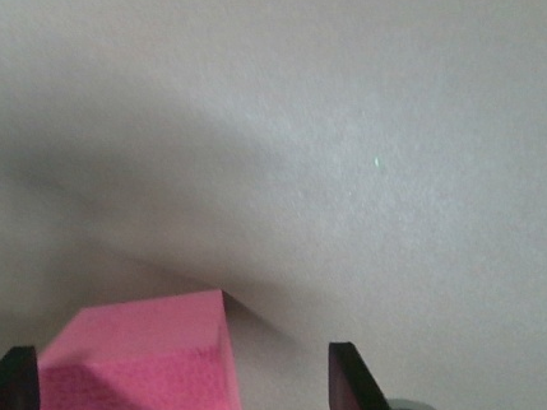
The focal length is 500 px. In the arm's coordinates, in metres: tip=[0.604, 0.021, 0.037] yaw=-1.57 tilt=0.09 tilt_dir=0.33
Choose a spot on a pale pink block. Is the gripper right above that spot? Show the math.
Pale pink block: at (139, 376)
Going straight down, the gripper lands at: (184, 350)
Offset right in the image ≈ -0.012 m
Offset up in the image ≈ -0.001 m
Image right, in the arm's axes = (cos(yaw), sin(yaw)) = (cos(-1.57), sin(-1.57)) = (0.001, -1.000)
Image up, in the arm's axes = (-sin(yaw), cos(yaw)) = (1.000, 0.001)
Move = offset right × image right + offset up × image up = -0.012 × (0.001, -1.000) + (-0.001) × (1.000, 0.001) = (-0.001, 0.012) m
New position = tip + move = (0.604, 0.021) + (-0.001, 0.012) = (0.603, 0.033) m
Length of the move = √((-0.001)² + 0.012²) = 0.012 m
Lined up (within 0.02 m)? 0.012 < 0.02, so yes
